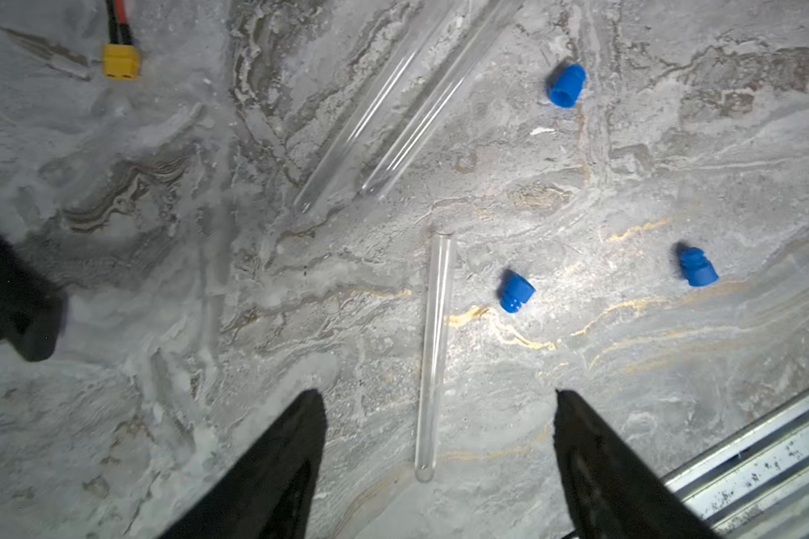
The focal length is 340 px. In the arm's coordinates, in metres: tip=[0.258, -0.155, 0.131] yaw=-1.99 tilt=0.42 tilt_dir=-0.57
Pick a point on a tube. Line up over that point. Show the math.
Tube: at (442, 249)
Going straight down, the gripper lands at: (429, 294)
Gap right in the image ≈ 0.009 m
Gap up in the image ≈ 0.027 m
Image right, in the arm's axes = (cos(yaw), sin(yaw)) = (cos(-1.99), sin(-1.99)) = (-0.407, -0.913)
Image up, in the arm's axes = (-sin(yaw), cos(yaw)) = (0.913, -0.407)
Move = gap right × image right + gap up × image up = 0.009 × (-0.407, -0.913) + 0.027 × (0.913, -0.407) = (0.021, -0.019) m
Target = tip + move = (0.258, -0.155) + (0.021, -0.019) = (0.279, -0.174) m
Distance to move = √(0.021² + (-0.019)²) = 0.028 m
Lined up before the move (within 0.02 m)? 0.028 ≥ 0.02, so no
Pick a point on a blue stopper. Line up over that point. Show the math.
Blue stopper: at (564, 92)
Going straight down, the gripper lands at: (429, 294)
Gap right in the image ≈ 0.081 m
Gap up in the image ≈ 0.116 m
Image right, in the arm's axes = (cos(yaw), sin(yaw)) = (cos(-1.99), sin(-1.99)) = (-0.407, -0.913)
Image up, in the arm's axes = (-sin(yaw), cos(yaw)) = (0.913, -0.407)
Move = gap right × image right + gap up × image up = 0.081 × (-0.407, -0.913) + 0.116 × (0.913, -0.407) = (0.073, -0.121) m
Target = tip + move = (0.258, -0.155) + (0.073, -0.121) = (0.331, -0.276) m
Distance to move = √(0.073² + (-0.121)²) = 0.141 m
Lined up before the move (within 0.02 m)? 0.141 ≥ 0.02, so no
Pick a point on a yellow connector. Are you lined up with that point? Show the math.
Yellow connector: at (119, 56)
Going straight down, the gripper lands at: (429, 294)
Gap right in the image ≈ -0.168 m
Gap up in the image ≈ 0.129 m
Image right, in the arm's axes = (cos(yaw), sin(yaw)) = (cos(-1.99), sin(-1.99)) = (-0.407, -0.913)
Image up, in the arm's axes = (-sin(yaw), cos(yaw)) = (0.913, -0.407)
Move = gap right × image right + gap up × image up = -0.168 × (-0.407, -0.913) + 0.129 × (0.913, -0.407) = (0.186, 0.101) m
Target = tip + move = (0.258, -0.155) + (0.186, 0.101) = (0.444, -0.054) m
Distance to move = √(0.186² + 0.101²) = 0.212 m
Lined up (within 0.02 m)? 0.212 ≥ 0.02, so no
